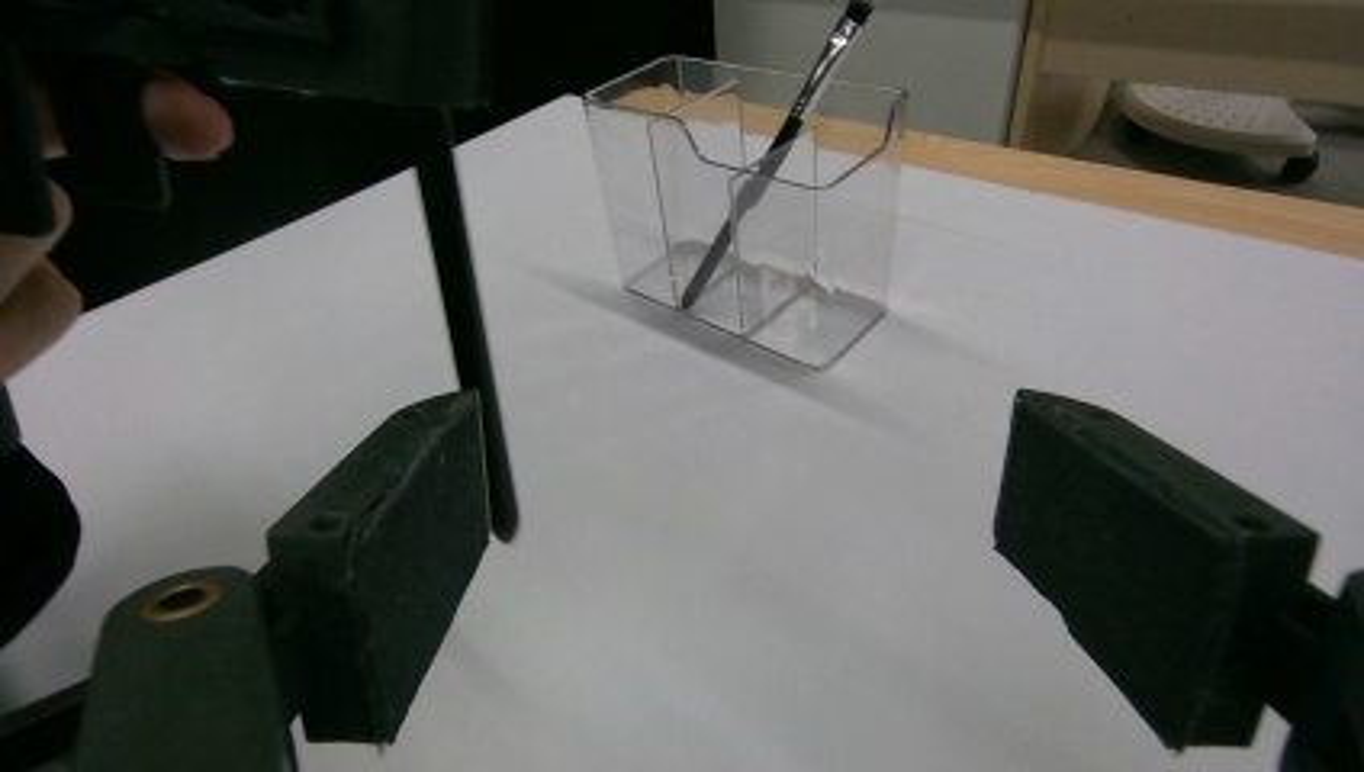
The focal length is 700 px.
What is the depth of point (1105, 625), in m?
0.079
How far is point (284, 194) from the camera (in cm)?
94.7
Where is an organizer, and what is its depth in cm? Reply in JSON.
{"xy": [812, 239], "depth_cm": 25.8}
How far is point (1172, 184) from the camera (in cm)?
41.7
